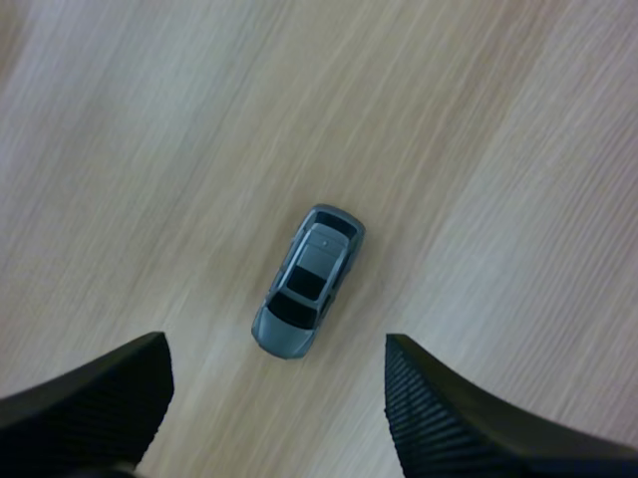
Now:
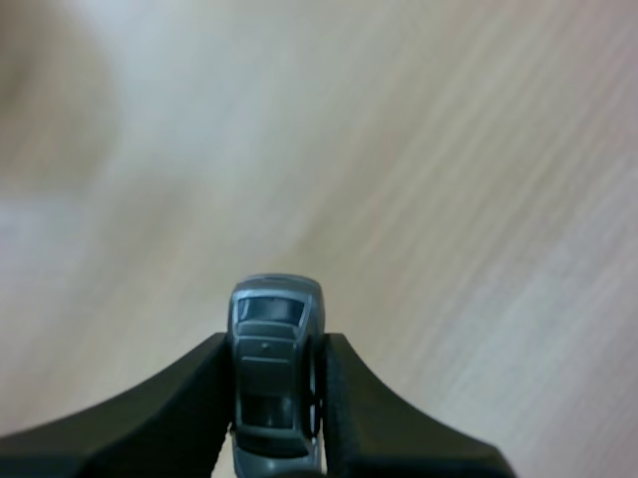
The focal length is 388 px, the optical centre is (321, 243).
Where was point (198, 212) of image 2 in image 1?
[140, 73]
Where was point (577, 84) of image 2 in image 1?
out of view
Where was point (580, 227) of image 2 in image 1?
[550, 48]
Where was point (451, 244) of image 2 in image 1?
[421, 79]
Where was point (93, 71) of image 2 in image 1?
out of view
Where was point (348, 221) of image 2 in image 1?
[310, 65]
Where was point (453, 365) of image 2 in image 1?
[435, 210]
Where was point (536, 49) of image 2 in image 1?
out of view
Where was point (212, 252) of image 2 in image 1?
[162, 118]
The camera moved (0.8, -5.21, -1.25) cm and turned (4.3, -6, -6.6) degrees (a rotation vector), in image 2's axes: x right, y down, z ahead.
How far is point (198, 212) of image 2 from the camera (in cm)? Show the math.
Same point in image 1: (140, 73)
Lens distortion: small
Without the rotation = (140, 73) rotated by (-4.3, 6, 6.6) degrees = (209, 96)
Parallax in y = 96 − 212 = -116 px
Pixels from centre = 96 − 243 = -147 px
Depth = (focal length × move down − pixels from centre × move ahead) ÷ parallax = (388 × (-5.21) − (-147) × (-1.25)) ÷ (-116) = (-2021.48 − 183.75) ÷ (-116) = -2205.23 ÷ (-116) = 19.0 cm
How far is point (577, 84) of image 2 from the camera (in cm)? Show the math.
Same point in image 1: out of view, so can't triangulate
Depth ≈ 16.4 cm
